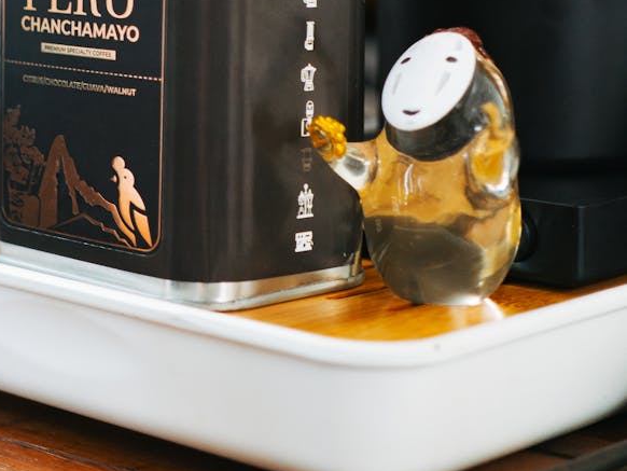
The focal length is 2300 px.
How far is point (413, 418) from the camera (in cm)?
58.6
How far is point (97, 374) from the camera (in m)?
0.635
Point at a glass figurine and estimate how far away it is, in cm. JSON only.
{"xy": [435, 172], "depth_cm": 61.3}
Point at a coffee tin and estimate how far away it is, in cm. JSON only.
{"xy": [178, 66], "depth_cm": 62.1}
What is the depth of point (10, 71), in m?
0.667
